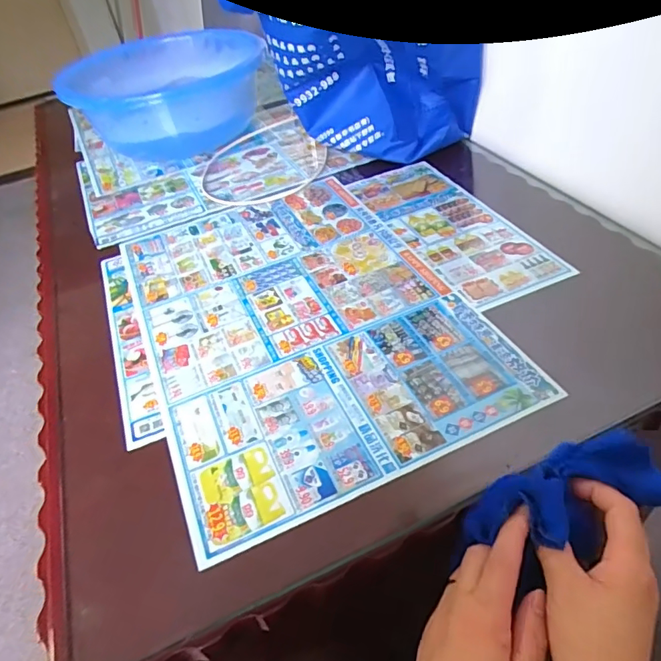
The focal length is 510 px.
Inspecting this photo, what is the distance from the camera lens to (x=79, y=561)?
344mm

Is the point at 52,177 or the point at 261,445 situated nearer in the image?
the point at 261,445

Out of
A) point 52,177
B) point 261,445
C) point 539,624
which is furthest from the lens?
point 52,177

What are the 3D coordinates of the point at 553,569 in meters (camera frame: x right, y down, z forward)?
(0.134, 0.144, 0.306)

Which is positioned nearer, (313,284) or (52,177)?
(313,284)

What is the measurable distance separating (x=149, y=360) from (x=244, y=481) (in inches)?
6.73

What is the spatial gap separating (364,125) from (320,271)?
0.891 ft

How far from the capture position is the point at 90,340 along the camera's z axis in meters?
0.50

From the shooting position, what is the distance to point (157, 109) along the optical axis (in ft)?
2.55

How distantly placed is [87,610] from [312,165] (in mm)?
606

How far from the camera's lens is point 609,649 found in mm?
268

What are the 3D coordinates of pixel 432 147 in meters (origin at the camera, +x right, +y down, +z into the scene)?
(0.137, -0.246, 0.686)

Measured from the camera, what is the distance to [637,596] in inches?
11.03

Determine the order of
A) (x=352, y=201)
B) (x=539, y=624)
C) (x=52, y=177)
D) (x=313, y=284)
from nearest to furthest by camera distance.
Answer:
(x=539, y=624) < (x=313, y=284) < (x=352, y=201) < (x=52, y=177)

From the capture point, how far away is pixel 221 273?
0.57 m

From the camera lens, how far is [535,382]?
405mm

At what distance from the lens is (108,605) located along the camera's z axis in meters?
0.33

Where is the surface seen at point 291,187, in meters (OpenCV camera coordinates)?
(-0.053, -0.194, 0.690)

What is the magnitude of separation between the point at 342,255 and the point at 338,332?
122mm

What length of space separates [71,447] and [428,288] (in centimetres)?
34.7

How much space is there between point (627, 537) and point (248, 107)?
2.676 feet

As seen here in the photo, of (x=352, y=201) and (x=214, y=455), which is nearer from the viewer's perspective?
(x=214, y=455)

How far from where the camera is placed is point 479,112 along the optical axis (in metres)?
0.70
